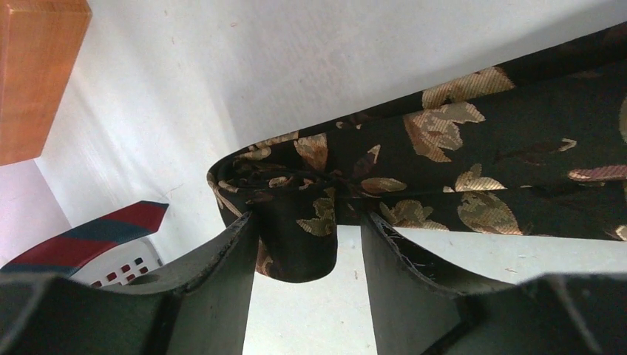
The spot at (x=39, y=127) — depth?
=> Roughly 37.1 centimeters from the viewpoint.
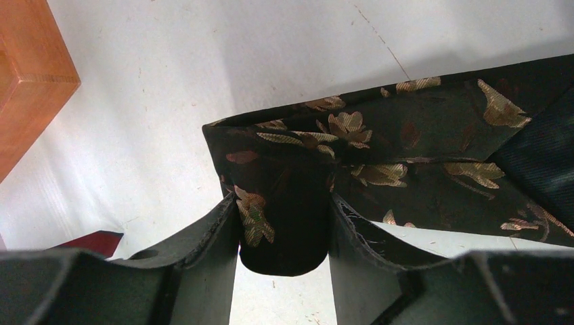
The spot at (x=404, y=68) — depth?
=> Roughly 14.6 centimeters from the viewpoint.
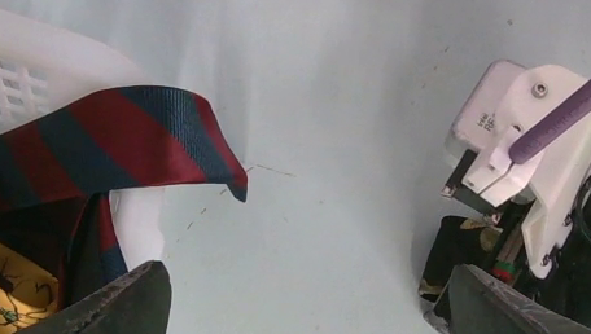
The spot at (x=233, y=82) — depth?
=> Roughly 32.7 centimeters from the viewpoint.
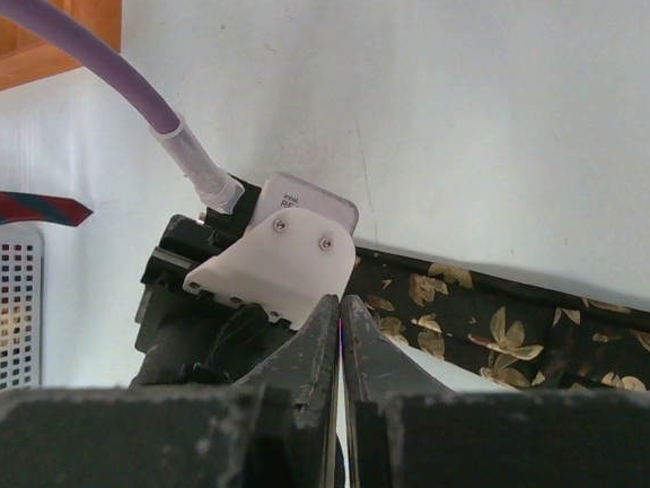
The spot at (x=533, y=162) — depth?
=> Roughly 28.9 centimeters from the viewpoint.
